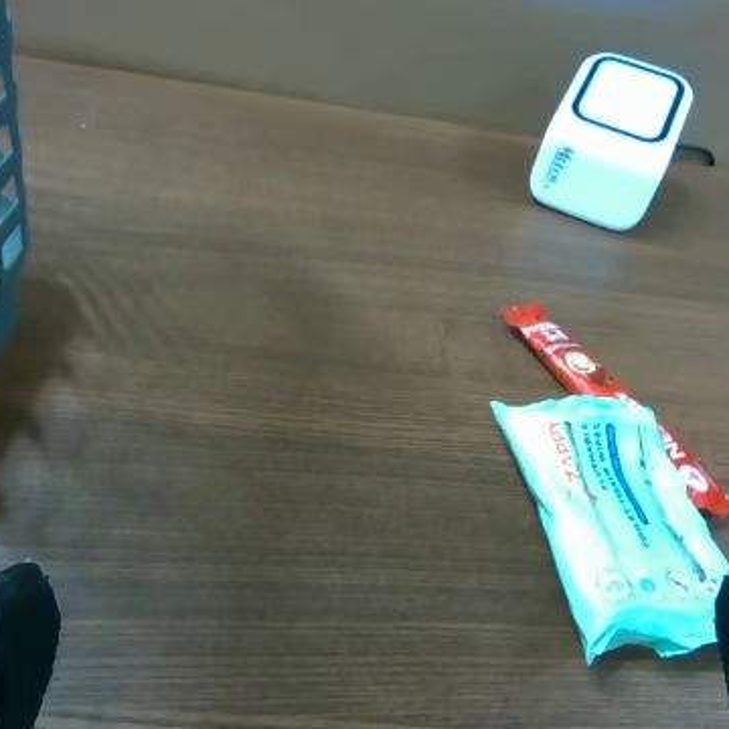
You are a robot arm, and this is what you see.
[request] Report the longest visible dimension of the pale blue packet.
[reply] 0.117 meters
